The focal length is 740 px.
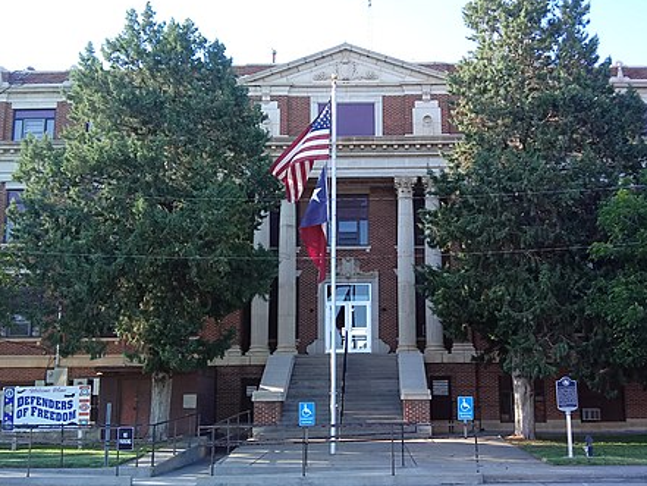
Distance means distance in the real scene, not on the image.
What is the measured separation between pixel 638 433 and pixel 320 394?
12.3 m

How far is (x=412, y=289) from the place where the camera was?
3053 centimetres

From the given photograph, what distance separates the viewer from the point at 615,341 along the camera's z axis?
2212cm

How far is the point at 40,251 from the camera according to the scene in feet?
74.0

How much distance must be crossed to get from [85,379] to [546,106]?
2005 cm

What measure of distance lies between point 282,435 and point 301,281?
33.5 feet

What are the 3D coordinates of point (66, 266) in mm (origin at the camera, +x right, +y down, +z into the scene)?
(-7475, 694, 22058)

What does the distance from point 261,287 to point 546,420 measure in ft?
45.4

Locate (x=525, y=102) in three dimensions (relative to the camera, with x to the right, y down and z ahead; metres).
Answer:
(6.63, -4.61, 24.06)

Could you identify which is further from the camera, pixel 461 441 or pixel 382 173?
pixel 382 173

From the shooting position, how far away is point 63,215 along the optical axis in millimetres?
22873

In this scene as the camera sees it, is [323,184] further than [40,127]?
No

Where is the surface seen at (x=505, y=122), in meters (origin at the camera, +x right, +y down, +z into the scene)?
(6.03, -3.98, 24.34)

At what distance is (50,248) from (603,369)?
57.6 feet

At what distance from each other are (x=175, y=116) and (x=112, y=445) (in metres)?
10.2

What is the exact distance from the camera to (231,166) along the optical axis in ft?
81.2

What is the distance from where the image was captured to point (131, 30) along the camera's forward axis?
2522 centimetres

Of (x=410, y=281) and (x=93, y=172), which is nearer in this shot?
(x=93, y=172)

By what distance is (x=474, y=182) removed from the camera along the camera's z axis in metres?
23.1

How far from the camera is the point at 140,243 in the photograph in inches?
876

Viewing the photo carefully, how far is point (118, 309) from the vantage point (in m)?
23.6
